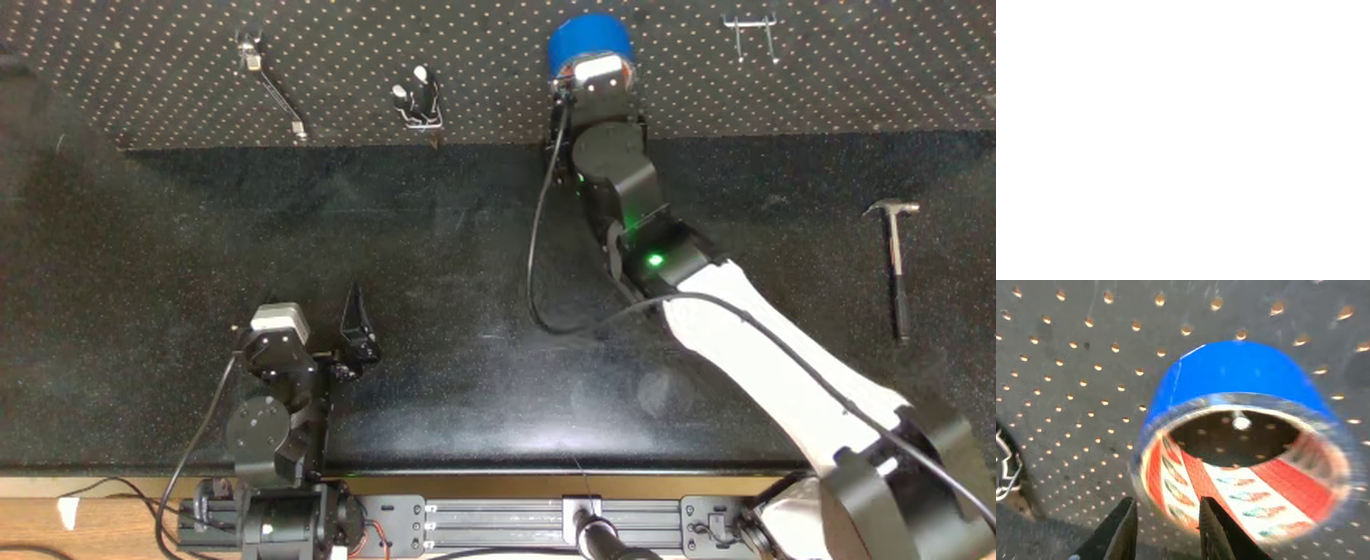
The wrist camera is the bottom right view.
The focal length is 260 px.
<question>Looking at the gripper, is the blue tape roll at (1231, 373) off to its left or its right? Tell me briefly.</question>
<answer>Right, no doubt.</answer>
<question>To get the blue tape roll at (1231, 373) straight ahead of the gripper, up or down in its camera view? Tell me briefly.</question>
<answer>Go up to aim at the blue tape roll at (1231, 373).</answer>
<question>I need the approach-axis distance from the fingertips to the blue tape roll at (1231, 373). Tell me briefly.</question>
<answer>Approximately 1.9 centimetres.</answer>
